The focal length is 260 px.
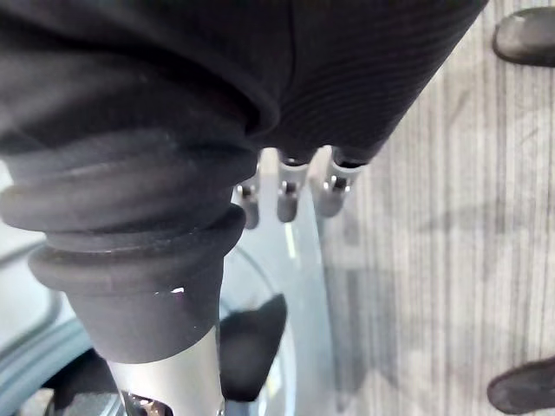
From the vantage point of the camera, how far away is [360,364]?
0.614 m

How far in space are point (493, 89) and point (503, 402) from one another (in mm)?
548

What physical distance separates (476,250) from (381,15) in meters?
0.529

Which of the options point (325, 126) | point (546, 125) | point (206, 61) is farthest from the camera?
point (546, 125)

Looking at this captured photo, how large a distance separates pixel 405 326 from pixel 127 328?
1.963ft

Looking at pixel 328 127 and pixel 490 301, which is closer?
pixel 328 127

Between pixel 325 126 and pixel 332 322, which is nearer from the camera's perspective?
pixel 325 126

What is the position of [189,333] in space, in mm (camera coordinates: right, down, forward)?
(-24, 34, 79)

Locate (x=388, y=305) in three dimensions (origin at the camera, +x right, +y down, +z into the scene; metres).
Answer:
(0.248, 0.182, 0.550)

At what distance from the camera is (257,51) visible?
0.048 meters

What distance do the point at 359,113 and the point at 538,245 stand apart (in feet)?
1.708

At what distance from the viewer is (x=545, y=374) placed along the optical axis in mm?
424

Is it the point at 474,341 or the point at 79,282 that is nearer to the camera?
the point at 79,282

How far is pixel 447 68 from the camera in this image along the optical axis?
41.6cm

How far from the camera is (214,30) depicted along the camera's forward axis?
0.134ft

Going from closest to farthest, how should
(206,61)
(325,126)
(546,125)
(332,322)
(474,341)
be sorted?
1. (206,61)
2. (325,126)
3. (546,125)
4. (474,341)
5. (332,322)

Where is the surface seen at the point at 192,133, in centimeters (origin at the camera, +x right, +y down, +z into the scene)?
(-1.6, -1.7, 5.3)

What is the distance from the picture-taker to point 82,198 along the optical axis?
0.052m

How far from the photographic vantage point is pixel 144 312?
0.226ft

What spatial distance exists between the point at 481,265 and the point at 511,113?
0.811ft

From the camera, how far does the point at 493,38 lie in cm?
38.0

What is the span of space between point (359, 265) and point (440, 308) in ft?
0.537

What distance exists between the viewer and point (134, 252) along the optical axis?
6.1cm
